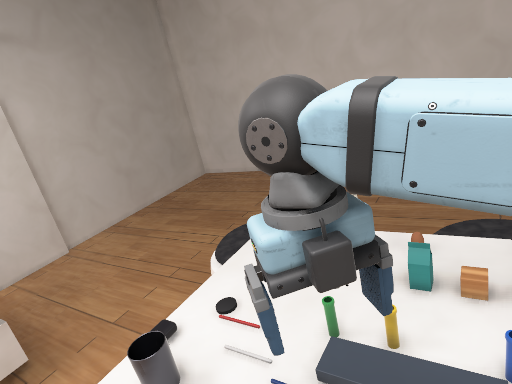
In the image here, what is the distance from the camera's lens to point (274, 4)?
12.468 feet

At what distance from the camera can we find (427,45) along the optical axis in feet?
10.514

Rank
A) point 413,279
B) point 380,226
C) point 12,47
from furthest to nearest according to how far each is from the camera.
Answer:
point 12,47, point 380,226, point 413,279

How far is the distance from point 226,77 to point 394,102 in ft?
15.132

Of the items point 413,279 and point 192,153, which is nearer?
point 413,279

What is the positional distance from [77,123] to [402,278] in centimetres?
383.8

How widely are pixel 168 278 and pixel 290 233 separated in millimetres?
2541

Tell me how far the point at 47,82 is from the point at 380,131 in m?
4.118

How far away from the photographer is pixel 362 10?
11.059ft

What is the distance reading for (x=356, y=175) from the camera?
20.4 cm

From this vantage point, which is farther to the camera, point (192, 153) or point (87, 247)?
point (192, 153)

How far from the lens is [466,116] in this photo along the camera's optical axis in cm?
16.4

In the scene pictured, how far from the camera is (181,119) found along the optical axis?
500.8 centimetres

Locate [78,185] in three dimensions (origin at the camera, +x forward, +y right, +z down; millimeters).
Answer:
(3735, -1980, -72)

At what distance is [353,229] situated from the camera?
0.854 ft

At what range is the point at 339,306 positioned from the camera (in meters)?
0.828

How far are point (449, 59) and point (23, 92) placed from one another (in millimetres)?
4120

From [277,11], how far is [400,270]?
3.692 m

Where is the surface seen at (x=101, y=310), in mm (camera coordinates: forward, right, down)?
(2401, -1108, 850)

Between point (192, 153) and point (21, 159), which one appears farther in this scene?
point (192, 153)

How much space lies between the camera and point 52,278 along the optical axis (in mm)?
3076

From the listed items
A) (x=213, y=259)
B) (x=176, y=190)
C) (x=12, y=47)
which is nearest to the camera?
(x=213, y=259)

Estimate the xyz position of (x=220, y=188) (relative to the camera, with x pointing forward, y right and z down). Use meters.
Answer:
(4.492, -0.476, -0.047)
